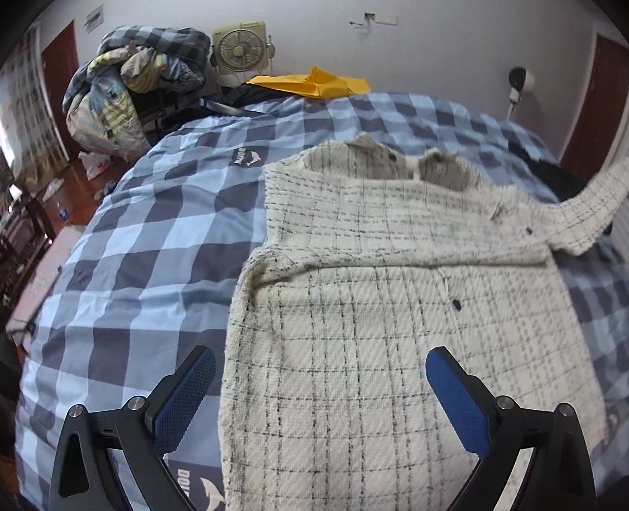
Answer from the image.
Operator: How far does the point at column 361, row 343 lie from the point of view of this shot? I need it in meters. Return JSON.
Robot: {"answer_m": 0.233}
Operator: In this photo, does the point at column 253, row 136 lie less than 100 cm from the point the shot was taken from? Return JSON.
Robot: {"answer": true}
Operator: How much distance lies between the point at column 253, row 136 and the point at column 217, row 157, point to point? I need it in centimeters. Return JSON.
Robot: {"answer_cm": 11.9}
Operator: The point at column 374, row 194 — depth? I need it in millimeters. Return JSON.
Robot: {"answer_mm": 369}
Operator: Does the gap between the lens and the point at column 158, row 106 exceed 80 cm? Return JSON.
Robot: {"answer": true}
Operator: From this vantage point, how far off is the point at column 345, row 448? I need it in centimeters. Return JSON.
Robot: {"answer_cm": 16.9}
